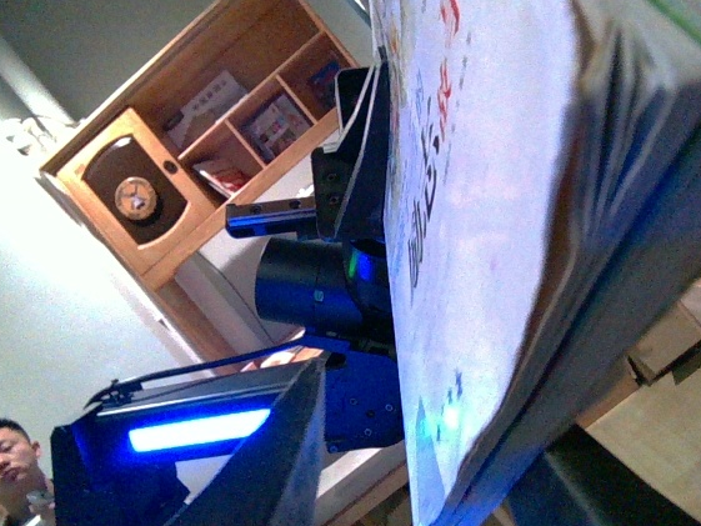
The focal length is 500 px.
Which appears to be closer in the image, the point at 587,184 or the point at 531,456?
the point at 587,184

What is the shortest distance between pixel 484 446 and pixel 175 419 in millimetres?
298

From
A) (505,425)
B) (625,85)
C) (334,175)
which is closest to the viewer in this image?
(625,85)

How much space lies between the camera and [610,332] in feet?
0.211

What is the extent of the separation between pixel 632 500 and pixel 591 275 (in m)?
0.032

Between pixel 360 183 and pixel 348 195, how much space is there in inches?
0.52

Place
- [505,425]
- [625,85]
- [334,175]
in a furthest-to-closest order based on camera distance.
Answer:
[334,175] > [505,425] > [625,85]

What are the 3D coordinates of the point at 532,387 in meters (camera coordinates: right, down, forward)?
(0.026, 0.018, 0.069)

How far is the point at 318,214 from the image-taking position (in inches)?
10.30

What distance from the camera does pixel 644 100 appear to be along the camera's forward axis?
0.049 meters

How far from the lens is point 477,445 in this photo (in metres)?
0.078

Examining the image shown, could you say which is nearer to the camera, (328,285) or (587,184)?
(587,184)

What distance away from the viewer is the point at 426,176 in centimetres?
12.8

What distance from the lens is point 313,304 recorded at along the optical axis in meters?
0.296

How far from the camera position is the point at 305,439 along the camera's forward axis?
83mm

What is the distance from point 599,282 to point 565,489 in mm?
35

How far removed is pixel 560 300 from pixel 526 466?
35 mm

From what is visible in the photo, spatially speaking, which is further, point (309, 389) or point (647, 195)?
point (309, 389)

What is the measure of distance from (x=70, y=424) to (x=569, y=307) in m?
0.360

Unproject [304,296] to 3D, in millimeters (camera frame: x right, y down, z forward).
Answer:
(-27, 20, 296)

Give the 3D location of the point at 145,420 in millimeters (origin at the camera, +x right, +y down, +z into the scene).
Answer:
(-138, 106, 335)

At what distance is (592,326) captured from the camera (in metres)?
0.064

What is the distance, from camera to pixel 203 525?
64 mm
